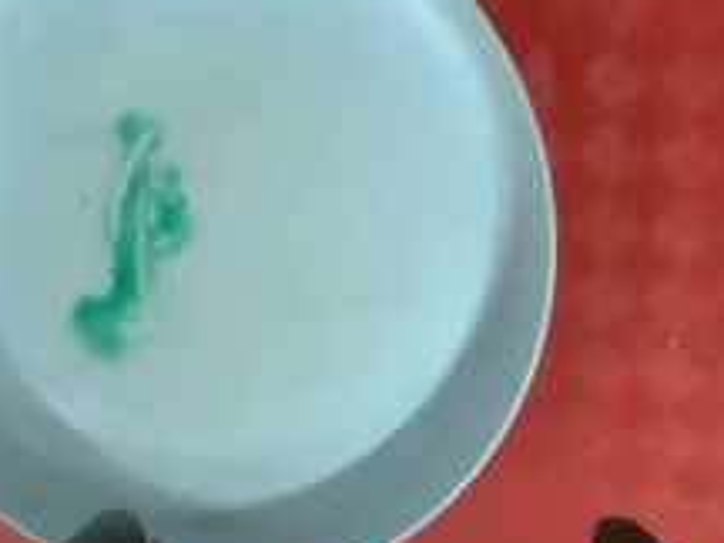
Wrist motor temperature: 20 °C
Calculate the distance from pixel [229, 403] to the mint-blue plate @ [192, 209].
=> 5.3 cm
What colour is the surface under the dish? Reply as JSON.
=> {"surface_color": "red"}
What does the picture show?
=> A pale round dish with a green smear on it sits on a red patterned surface, with dark gripper tips at the bottom edge.
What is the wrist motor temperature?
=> The wrist motor temperature is 20 °C.
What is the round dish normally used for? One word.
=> Eating
